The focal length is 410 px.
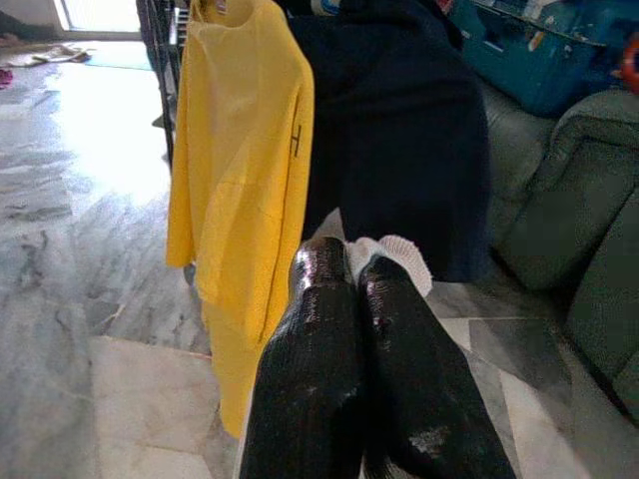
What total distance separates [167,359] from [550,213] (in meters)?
0.961

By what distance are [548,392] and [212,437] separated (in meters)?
0.738

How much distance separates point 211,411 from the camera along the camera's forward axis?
79.6 centimetres

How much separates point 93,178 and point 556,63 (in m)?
1.389

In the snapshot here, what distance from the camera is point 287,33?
0.986ft

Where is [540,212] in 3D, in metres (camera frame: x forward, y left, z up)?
(1.004, -0.552, 0.068)

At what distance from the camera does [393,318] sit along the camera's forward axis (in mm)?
65

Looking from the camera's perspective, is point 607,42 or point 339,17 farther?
point 607,42

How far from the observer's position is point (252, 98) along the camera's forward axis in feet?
1.107

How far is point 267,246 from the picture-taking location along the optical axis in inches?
13.69

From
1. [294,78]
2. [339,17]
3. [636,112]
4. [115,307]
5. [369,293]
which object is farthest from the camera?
[115,307]

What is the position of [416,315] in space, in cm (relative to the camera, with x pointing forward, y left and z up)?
(6.7, -1.6, -1.3)

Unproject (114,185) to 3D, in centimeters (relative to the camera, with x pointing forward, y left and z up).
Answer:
(132.2, 68.7, 17.8)

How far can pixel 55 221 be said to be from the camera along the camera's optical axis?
1163 mm

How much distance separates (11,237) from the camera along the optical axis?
3.598ft

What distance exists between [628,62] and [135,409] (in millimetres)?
1210

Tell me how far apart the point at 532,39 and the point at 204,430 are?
1.154m

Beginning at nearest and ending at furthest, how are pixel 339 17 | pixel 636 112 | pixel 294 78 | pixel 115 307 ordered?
pixel 294 78 < pixel 339 17 < pixel 636 112 < pixel 115 307

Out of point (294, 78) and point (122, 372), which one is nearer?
point (294, 78)

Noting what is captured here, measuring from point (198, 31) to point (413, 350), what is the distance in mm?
437

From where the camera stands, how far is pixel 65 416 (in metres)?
0.763

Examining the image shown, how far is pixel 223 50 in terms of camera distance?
0.361 metres
